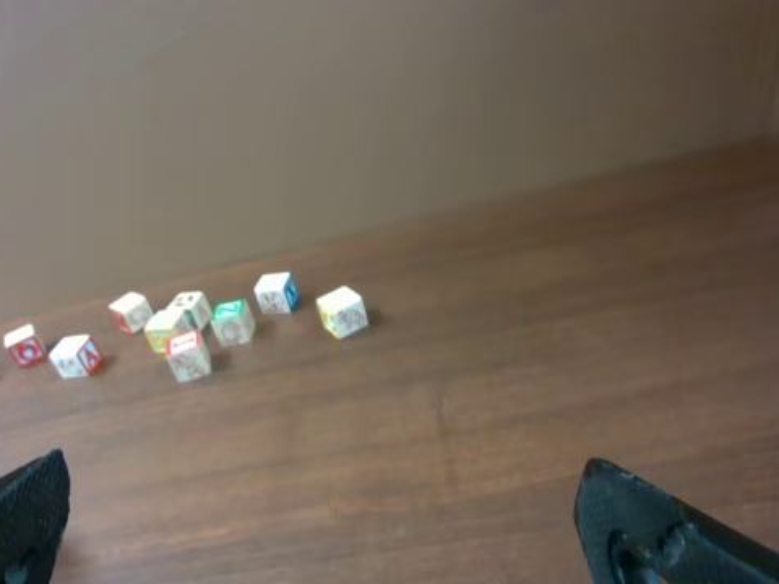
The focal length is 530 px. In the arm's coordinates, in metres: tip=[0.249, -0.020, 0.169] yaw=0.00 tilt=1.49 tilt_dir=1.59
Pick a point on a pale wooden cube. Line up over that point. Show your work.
Pale wooden cube: at (189, 357)
Going straight down, the gripper lands: below the picture
Error right in the picture ≈ -0.157 m
Error up in the picture ≈ 0.298 m
Picture right, in the arm's axes = (cos(yaw), sin(yaw)) = (cos(0.00), sin(0.00)) = (1.000, 0.000)
Picture up, in the arm's axes = (-sin(yaw), cos(yaw)) = (0.000, 1.000)
Move = error right * picture right + error up * picture up = -0.157 * (1.000, 0.000) + 0.298 * (0.000, 1.000) = (-0.157, 0.298) m
Goal = tip + move = (0.249, -0.020) + (-0.157, 0.298) = (0.092, 0.278) m
Length of the move = sqrt((-0.157)^2 + 0.298^2) = 0.337 m
Lined up before moving (within 0.02 m)? 0.337 >= 0.02, so no
